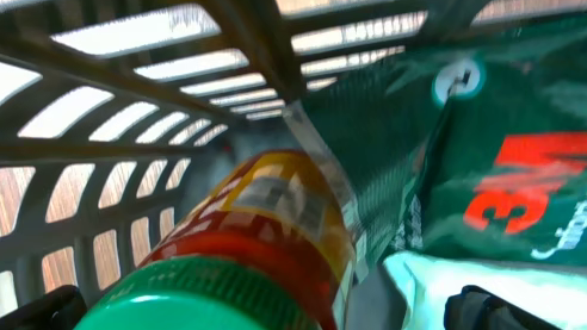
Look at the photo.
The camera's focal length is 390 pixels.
| depth of the ribbed green lid (centimeters) | 6.6 |
| the ribbed green lid lateral offset (centimeters; positive means right) | -1.2 |
